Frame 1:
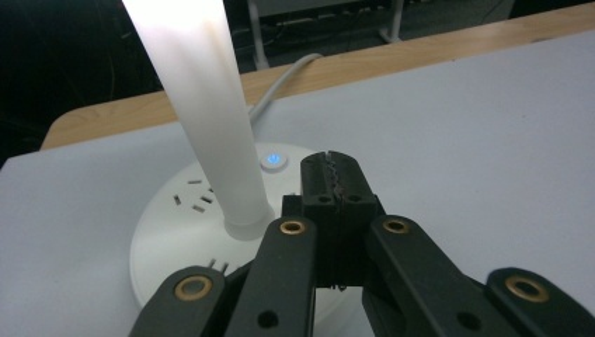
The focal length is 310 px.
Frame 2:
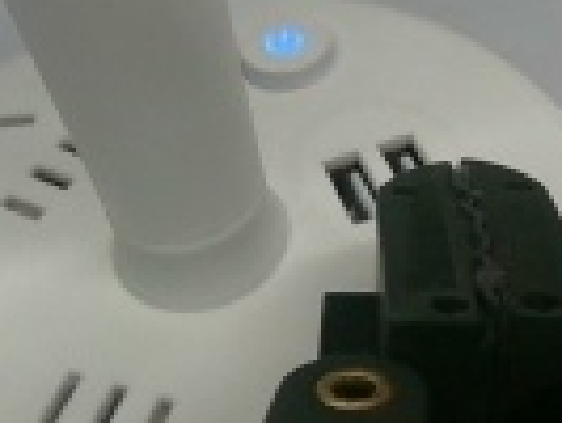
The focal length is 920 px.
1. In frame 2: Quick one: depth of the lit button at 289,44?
Roughly 15 cm from the viewpoint.
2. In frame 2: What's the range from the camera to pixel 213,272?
It's 12 cm away.
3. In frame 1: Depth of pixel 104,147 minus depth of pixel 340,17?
Looks like -177 cm.
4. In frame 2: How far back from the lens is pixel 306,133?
Around 14 cm.
